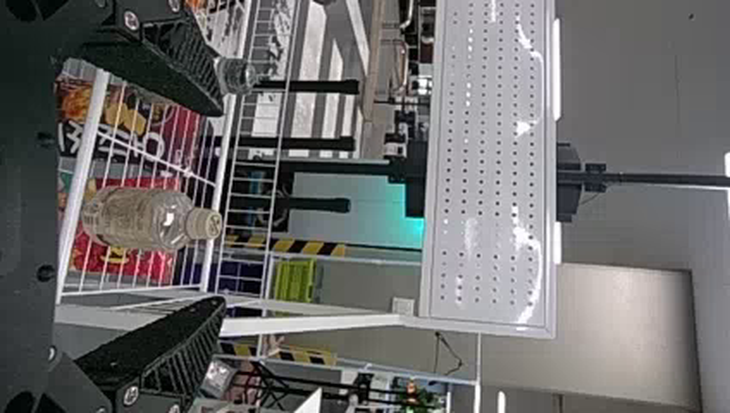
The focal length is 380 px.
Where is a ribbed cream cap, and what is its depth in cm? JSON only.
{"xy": [204, 222], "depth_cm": 36.5}
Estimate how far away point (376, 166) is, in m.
1.555
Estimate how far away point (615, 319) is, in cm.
200.4
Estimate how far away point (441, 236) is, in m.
0.562
